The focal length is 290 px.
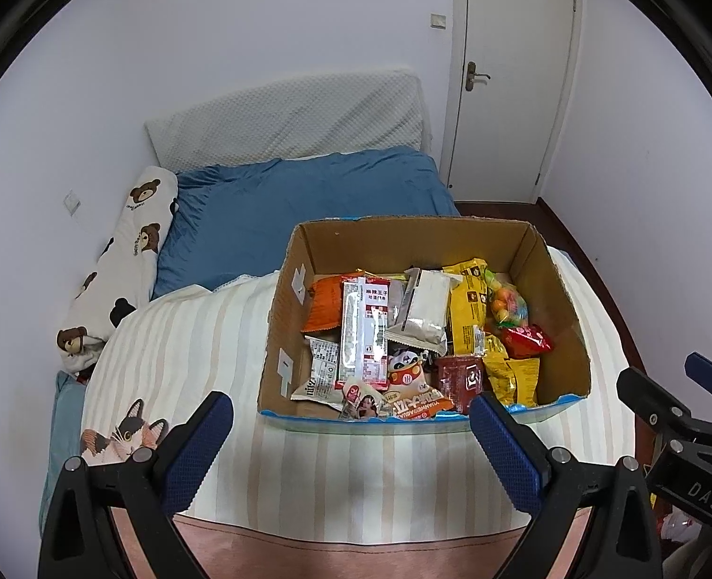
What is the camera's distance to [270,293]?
1.395 ft

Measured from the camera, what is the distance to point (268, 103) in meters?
1.153

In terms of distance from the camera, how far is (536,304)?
331mm

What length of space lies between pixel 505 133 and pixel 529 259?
161.0 cm

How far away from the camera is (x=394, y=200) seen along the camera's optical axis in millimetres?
1136

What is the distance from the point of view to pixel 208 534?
0.732 ft

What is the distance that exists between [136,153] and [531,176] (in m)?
2.462

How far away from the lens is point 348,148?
140.5 cm

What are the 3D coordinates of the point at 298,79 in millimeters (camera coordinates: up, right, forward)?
(1012, -265, 1092)

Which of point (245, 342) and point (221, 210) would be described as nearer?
point (245, 342)

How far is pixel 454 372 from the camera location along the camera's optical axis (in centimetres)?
30.8

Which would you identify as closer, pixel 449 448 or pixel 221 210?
pixel 449 448

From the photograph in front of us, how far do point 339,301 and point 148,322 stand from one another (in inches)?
13.21

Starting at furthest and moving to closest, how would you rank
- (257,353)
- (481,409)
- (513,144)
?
(513,144), (257,353), (481,409)

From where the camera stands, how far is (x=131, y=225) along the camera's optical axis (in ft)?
3.018

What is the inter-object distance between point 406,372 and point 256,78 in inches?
57.25

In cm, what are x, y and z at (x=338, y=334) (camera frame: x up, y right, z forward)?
(-5.6, -2.2, 35.4)

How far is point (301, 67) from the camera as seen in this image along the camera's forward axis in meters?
1.068

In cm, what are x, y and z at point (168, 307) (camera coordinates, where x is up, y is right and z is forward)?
(-2.6, -31.2, 40.8)

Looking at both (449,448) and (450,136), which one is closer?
(449,448)

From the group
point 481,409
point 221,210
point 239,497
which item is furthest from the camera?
point 221,210

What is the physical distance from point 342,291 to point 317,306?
3.9 centimetres

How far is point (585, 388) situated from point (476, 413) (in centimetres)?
22.0
